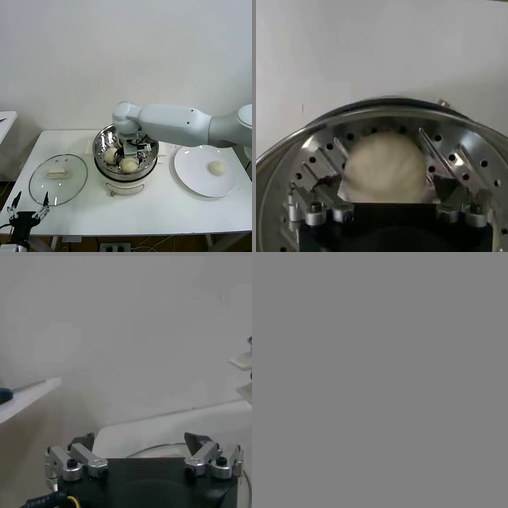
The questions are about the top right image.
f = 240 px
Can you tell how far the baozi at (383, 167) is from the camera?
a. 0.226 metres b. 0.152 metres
a.
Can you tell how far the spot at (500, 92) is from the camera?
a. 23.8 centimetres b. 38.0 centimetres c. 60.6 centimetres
b.
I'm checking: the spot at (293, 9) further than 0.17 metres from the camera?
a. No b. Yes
b.
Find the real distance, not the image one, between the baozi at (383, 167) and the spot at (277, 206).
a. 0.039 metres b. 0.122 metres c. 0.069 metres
b.
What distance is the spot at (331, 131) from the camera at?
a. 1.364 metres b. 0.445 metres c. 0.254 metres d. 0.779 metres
c.
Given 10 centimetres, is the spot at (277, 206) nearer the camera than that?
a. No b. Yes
a.
